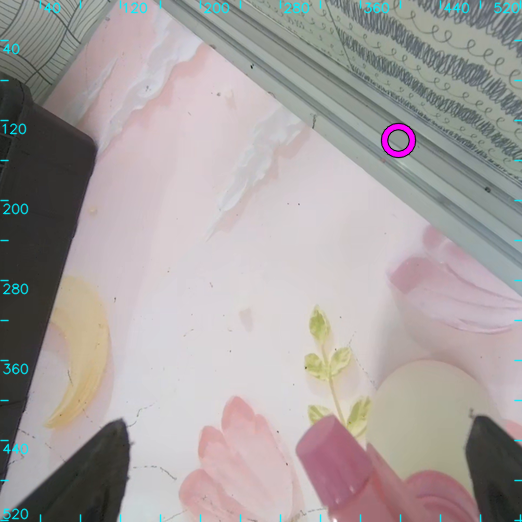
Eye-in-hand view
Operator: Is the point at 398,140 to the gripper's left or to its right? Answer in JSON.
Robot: {"value": "right"}
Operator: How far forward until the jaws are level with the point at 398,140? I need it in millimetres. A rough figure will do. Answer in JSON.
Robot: {"value_mm": 271}
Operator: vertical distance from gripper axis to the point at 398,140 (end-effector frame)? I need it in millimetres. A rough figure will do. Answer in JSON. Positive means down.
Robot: {"down_mm": -9}
